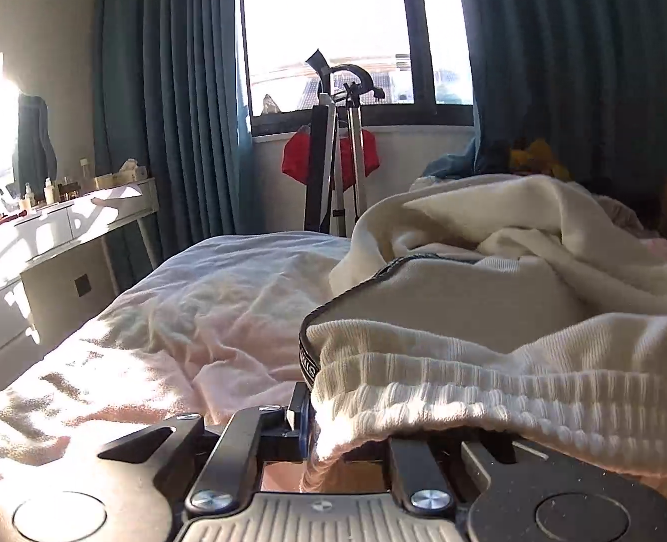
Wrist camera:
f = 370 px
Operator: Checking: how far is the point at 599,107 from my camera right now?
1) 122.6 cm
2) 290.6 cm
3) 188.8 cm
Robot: 1
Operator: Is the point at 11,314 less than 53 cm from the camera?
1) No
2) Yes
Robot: 1
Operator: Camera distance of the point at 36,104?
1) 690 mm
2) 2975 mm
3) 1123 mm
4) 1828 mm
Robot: 3
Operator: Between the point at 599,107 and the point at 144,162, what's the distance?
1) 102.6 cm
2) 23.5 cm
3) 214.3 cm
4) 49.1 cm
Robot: 3
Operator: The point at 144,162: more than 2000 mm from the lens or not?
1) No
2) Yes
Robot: 1
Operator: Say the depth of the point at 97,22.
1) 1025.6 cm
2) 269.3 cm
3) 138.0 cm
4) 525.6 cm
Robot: 3
